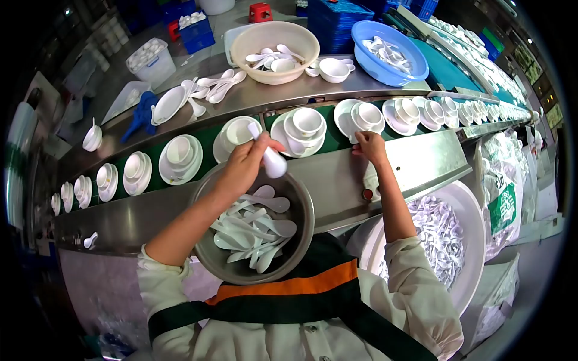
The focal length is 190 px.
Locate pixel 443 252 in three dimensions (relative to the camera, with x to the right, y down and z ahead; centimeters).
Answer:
(86.9, 45.6, 67.3)

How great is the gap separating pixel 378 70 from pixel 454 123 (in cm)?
45.7

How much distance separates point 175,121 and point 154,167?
0.544 feet

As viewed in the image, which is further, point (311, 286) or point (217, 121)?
point (217, 121)

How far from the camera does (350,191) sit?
0.46 m

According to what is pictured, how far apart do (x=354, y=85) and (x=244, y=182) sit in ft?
1.78

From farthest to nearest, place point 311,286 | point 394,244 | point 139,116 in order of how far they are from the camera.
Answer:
point 139,116 → point 394,244 → point 311,286

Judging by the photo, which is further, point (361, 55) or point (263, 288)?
point (361, 55)

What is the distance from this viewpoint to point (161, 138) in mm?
507

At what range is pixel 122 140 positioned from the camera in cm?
50.3

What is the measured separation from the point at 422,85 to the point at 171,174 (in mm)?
1009

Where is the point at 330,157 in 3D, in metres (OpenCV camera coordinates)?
(0.116, -0.035, 0.492)

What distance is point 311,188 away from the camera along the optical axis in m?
0.44

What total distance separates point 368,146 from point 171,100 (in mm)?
619

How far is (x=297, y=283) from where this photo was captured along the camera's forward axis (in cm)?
25.0

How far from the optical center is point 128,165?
43.5 centimetres

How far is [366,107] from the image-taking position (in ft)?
1.62

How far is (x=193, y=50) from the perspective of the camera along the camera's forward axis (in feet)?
5.97

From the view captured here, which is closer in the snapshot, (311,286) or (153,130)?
(311,286)

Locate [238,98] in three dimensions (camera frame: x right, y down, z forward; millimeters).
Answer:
(-161, -240, 567)

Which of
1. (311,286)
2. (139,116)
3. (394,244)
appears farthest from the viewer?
(139,116)

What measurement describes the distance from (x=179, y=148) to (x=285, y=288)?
1.531 ft

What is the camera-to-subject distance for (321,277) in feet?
0.85
